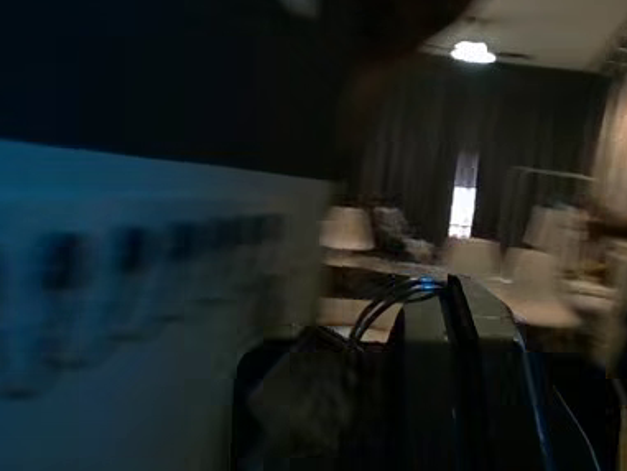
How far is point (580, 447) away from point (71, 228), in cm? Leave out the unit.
20.5
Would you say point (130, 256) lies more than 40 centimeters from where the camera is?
no
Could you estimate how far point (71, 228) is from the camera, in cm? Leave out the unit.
23.9
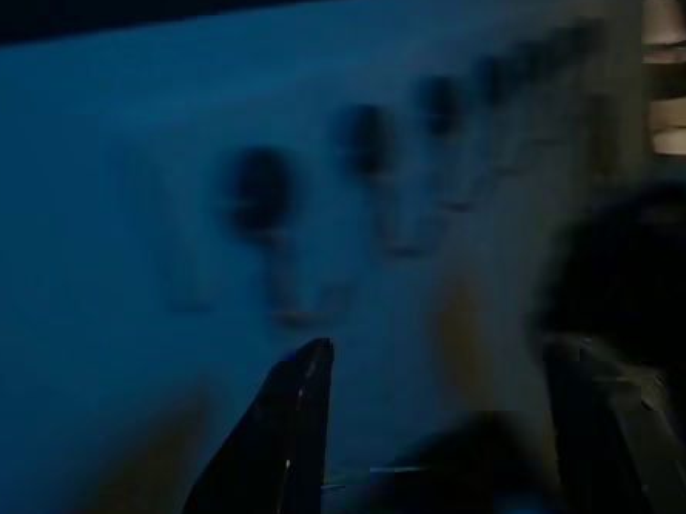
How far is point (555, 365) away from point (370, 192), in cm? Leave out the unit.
8.4
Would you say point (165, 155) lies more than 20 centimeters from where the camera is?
no
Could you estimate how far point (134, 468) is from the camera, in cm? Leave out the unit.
11.6
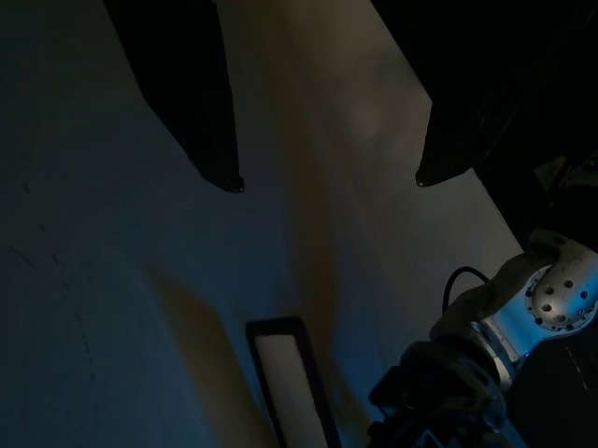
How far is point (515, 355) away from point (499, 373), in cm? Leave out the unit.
1.7
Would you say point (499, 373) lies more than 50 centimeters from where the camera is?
no
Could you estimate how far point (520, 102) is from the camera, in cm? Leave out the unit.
6.6
